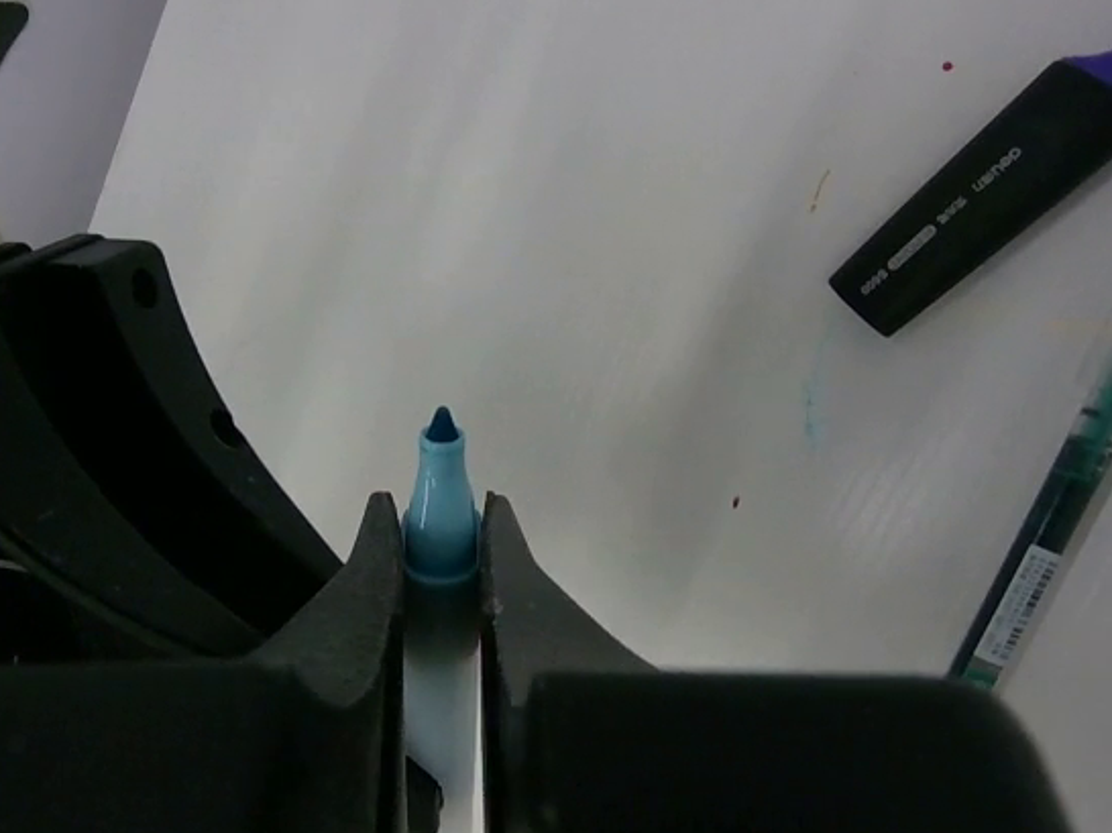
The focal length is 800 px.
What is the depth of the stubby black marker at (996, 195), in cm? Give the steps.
Real size ≈ 2.5 cm
Endpoints: (958, 155), (1025, 226)
Apparent size = √((1025 - 958)² + (226 - 155)²) = 98 px
Depth = focal length × real size / apparent size = 800 × 2.5 / 98 = 20.4 cm
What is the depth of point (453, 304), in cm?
33.6
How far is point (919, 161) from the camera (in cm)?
22.3
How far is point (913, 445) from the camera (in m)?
0.213
